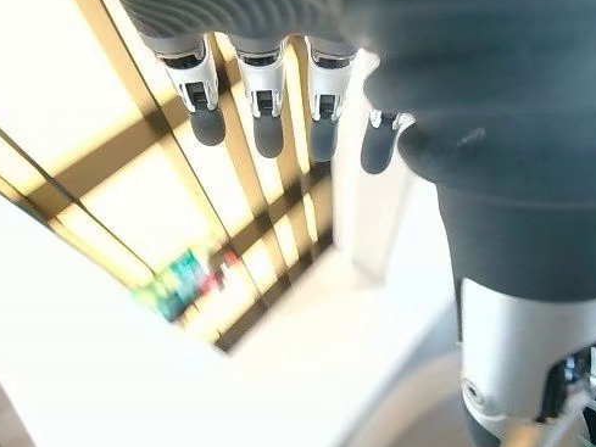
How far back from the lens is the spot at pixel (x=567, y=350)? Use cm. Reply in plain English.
8.3 cm or so.
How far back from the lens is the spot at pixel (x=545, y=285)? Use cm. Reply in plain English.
7.4 cm or so.
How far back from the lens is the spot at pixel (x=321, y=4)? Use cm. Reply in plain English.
6.6 cm or so.
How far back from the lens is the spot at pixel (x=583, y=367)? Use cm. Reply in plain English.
8.8 cm or so.
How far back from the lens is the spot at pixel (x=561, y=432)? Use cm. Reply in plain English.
10.5 cm or so.
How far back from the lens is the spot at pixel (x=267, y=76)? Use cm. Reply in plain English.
14.2 cm or so.
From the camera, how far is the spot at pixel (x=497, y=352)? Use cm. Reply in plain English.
It's roughly 9.1 cm from the lens.
